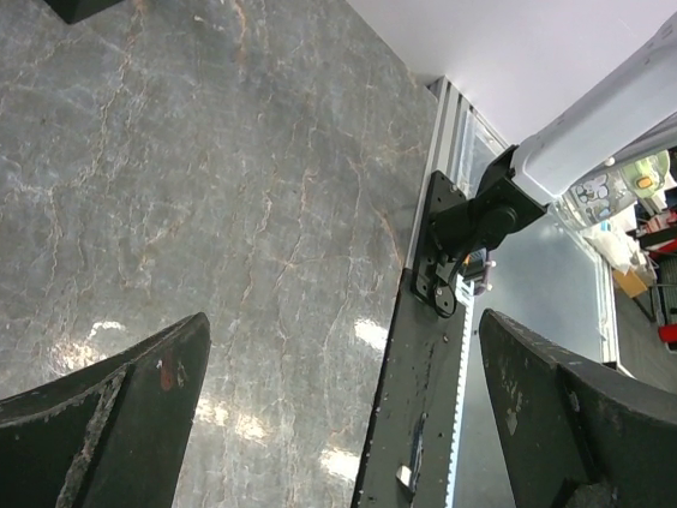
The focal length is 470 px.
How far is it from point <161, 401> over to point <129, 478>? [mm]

approx. 20 mm

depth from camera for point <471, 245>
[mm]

approx. 559 mm

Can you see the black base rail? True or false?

true

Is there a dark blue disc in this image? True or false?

false

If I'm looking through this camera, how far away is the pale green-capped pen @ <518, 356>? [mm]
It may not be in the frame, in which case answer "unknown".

unknown

